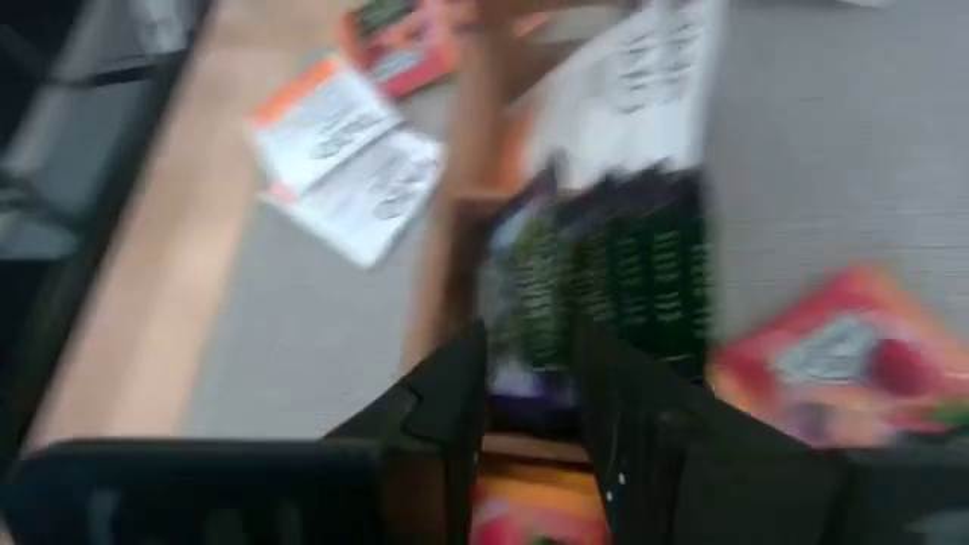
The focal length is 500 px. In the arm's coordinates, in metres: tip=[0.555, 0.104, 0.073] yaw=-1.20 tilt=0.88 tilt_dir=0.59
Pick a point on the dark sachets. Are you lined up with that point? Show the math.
Dark sachets: at (621, 273)
Where the gripper would land, going straight down: (536, 362)
Error right in the picture ~ 0.021 m
Error up in the picture ~ 0.019 m
Picture right, in the arm's axes = (cos(yaw), sin(yaw)) = (cos(-1.20), sin(-1.20)) = (0.362, -0.932)
Picture up, in the arm's axes = (-sin(yaw), cos(yaw)) = (0.932, 0.362)
Move = error right * picture right + error up * picture up = 0.021 * (0.362, -0.932) + 0.019 * (0.932, 0.362) = (0.025, -0.013) m
Goal = tip + move = (0.555, 0.104) + (0.025, -0.013) = (0.580, 0.091) m
Length of the move = sqrt(0.025**2 + (-0.013)**2) = 0.028 m
Lined up (within 0.02 m)? 0.028 >= 0.02, so no
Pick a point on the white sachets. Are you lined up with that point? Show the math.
White sachets: at (644, 68)
Where the gripper would land, going straight down: (536, 362)
Error right in the picture ~ 0.037 m
Error up in the picture ~ 0.089 m
Picture right, in the arm's axes = (cos(yaw), sin(yaw)) = (cos(-1.20), sin(-1.20)) = (0.362, -0.932)
Picture up, in the arm's axes = (-sin(yaw), cos(yaw)) = (0.932, 0.362)
Move = error right * picture right + error up * picture up = 0.037 * (0.362, -0.932) + 0.089 * (0.932, 0.362) = (0.096, -0.002) m
Goal = tip + move = (0.555, 0.104) + (0.096, -0.002) = (0.651, 0.102) m
Length of the move = sqrt(0.096**2 + (-0.002)**2) = 0.096 m
Lined up (within 0.02 m)? 0.096 >= 0.02, so no
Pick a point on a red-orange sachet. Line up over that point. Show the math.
Red-orange sachet: at (841, 356)
Where the gripper would land, going straight down: (536, 362)
Error right in the picture ~ 0.088 m
Error up in the picture ~ 0.014 m
Picture right, in the arm's axes = (cos(yaw), sin(yaw)) = (cos(-1.20), sin(-1.20)) = (0.362, -0.932)
Picture up, in the arm's axes = (-sin(yaw), cos(yaw)) = (0.932, 0.362)
Move = error right * picture right + error up * picture up = 0.088 * (0.362, -0.932) + 0.014 * (0.932, 0.362) = (0.045, -0.077) m
Goal = tip + move = (0.555, 0.104) + (0.045, -0.077) = (0.600, 0.027) m
Length of the move = sqrt(0.045**2 + (-0.077)**2) = 0.089 m
Lined up already (within 0.02 m)? 0.089 >= 0.02, so no
